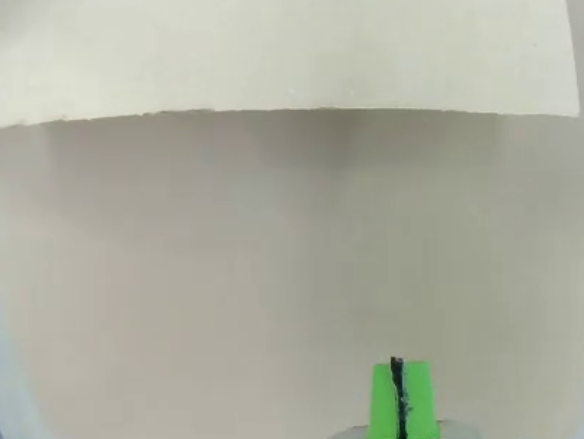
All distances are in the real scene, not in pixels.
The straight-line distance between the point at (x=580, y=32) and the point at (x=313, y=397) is 15.5 inches.
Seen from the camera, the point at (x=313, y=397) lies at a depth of 18.5 inches.
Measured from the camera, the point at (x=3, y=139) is 16.4 inches away.
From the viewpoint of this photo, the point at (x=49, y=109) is 9.7 inches away.
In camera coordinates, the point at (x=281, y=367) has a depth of 18.2 inches.
